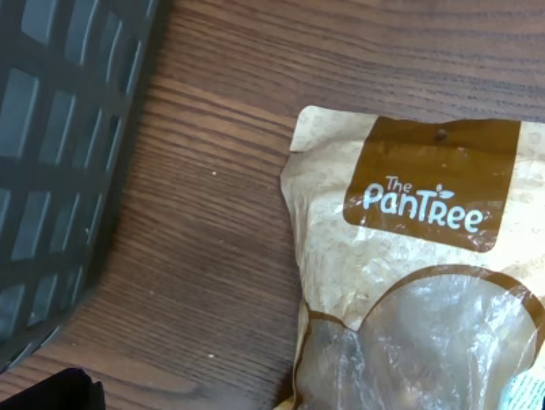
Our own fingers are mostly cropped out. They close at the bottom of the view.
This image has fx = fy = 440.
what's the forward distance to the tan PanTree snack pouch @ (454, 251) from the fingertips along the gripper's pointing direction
0.102 m

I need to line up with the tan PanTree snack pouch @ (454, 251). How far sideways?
Right: 0.065 m

